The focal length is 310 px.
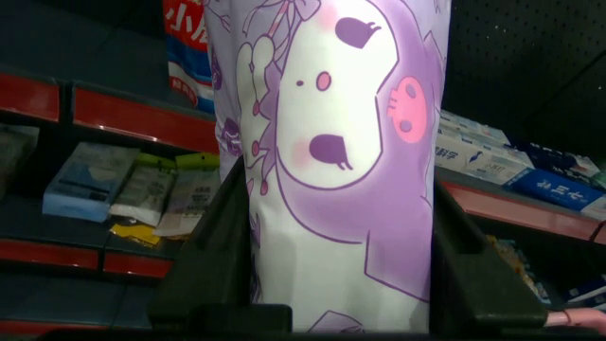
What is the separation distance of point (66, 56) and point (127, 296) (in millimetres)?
765

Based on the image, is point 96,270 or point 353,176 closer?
point 353,176

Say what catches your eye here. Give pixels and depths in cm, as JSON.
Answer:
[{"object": "purple-and-white cartoon-printed soft pack", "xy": [342, 133], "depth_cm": 7.8}]

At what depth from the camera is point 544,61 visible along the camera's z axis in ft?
2.63

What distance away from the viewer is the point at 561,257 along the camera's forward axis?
3.658ft

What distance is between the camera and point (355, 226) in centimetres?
8.0

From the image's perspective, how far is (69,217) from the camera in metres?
0.63

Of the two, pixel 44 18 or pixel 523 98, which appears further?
pixel 523 98

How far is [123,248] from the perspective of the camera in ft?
2.10

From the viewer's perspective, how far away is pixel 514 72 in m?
0.82

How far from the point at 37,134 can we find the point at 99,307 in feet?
1.62

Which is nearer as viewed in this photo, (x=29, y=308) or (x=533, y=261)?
(x=29, y=308)

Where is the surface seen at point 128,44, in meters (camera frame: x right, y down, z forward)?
(-0.226, -0.166, 0.407)

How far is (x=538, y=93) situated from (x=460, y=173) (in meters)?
0.58

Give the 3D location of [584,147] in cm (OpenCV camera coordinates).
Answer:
(90.7, -7.6, 100.1)

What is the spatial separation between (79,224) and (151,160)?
19.8cm

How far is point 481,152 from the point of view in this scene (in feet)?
1.56

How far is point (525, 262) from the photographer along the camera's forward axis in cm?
104.3
